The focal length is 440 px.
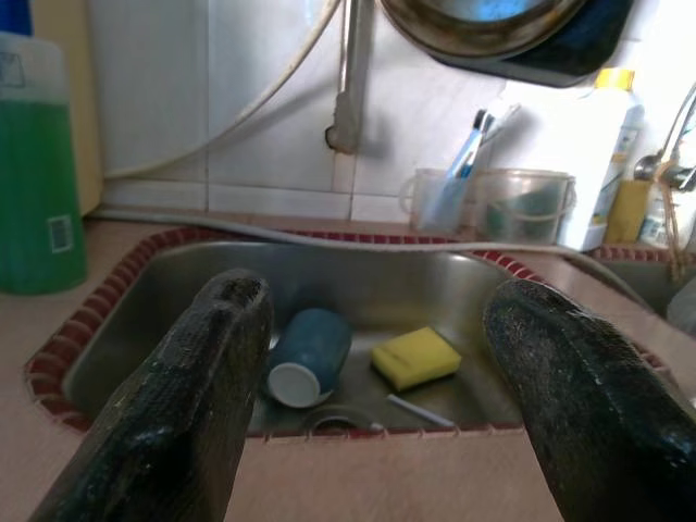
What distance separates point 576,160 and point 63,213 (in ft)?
1.803

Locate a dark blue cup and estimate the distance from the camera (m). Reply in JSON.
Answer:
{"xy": [307, 356], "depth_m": 0.438}

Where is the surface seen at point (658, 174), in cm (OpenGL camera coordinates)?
(43.2, 11.9, -61.0)

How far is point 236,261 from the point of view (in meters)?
0.496

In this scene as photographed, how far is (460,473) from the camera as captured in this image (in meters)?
0.198

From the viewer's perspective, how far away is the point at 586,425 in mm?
66

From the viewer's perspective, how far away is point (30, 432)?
0.193 meters

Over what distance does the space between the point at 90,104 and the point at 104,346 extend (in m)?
0.287

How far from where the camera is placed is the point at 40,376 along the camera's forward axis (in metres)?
0.231

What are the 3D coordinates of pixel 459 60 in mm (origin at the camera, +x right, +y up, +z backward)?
(130, 239, -523)

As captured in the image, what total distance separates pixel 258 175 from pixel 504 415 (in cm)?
40.2

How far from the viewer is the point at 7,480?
17.0 centimetres

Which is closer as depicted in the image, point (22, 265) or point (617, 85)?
point (22, 265)

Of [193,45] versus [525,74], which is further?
[525,74]

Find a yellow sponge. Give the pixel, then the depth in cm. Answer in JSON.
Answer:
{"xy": [414, 358], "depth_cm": 52.0}

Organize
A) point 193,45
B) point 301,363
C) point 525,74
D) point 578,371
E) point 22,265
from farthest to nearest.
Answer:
point 525,74 > point 193,45 > point 301,363 > point 22,265 > point 578,371

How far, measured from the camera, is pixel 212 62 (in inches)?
19.75

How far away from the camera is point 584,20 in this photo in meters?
0.507

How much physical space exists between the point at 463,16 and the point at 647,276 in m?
0.435
